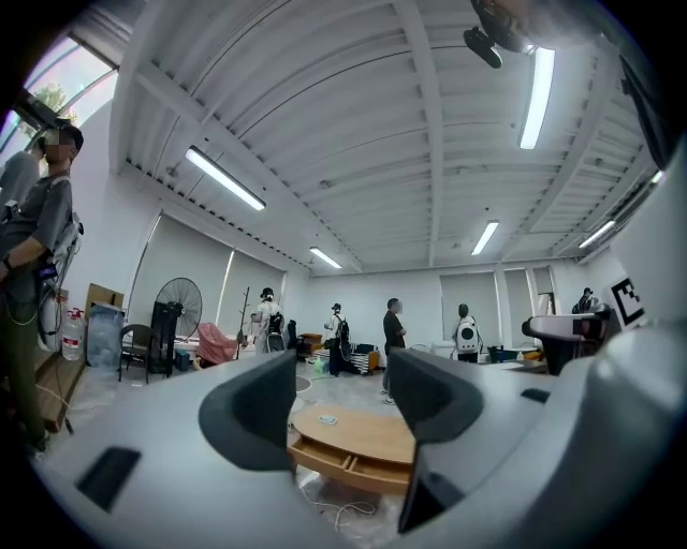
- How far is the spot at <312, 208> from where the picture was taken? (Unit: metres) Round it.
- ~2.43 metres
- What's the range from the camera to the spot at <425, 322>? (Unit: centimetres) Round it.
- ~363 centimetres
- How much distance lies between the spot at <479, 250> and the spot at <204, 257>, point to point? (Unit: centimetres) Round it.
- ~534 centimetres
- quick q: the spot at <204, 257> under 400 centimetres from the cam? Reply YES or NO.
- YES
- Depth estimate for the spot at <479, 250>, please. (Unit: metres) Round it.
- ~2.49 metres
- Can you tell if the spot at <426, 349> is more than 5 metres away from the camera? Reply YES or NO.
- NO
